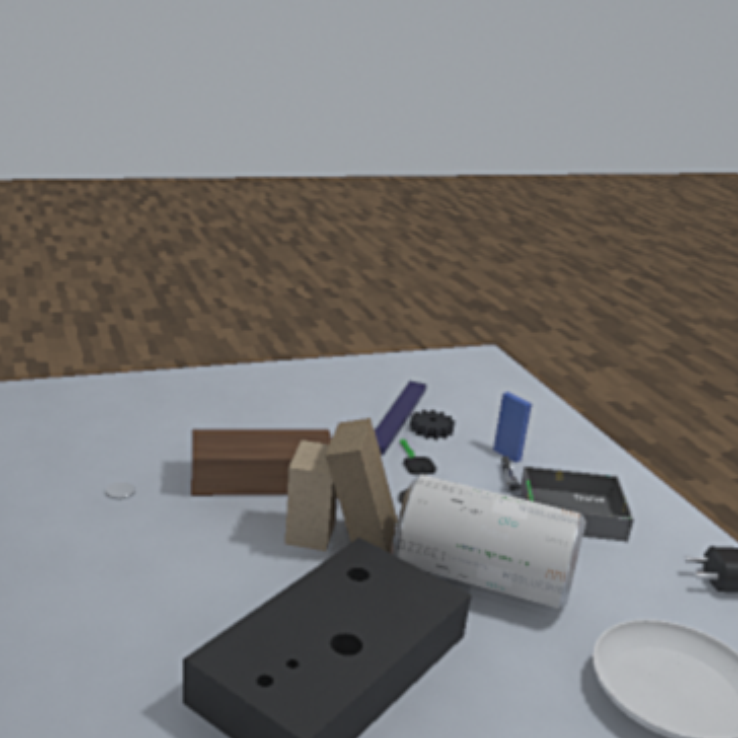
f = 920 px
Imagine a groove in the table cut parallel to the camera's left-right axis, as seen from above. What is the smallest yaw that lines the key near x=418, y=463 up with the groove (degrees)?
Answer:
73
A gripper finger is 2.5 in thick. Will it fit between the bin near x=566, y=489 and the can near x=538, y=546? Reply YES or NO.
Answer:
NO
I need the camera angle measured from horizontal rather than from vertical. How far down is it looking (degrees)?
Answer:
24
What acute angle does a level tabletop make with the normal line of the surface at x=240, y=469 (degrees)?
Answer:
2
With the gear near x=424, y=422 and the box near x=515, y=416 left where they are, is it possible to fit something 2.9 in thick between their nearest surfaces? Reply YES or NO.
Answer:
NO
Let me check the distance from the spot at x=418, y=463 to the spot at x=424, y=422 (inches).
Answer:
2.5
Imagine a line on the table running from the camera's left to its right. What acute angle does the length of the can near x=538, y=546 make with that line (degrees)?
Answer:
18
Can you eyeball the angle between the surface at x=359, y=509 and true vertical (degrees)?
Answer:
0
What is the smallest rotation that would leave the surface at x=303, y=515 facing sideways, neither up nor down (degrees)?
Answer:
0
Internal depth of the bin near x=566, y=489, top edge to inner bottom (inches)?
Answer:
0.8
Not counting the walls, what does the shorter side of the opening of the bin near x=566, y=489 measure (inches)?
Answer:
2.5
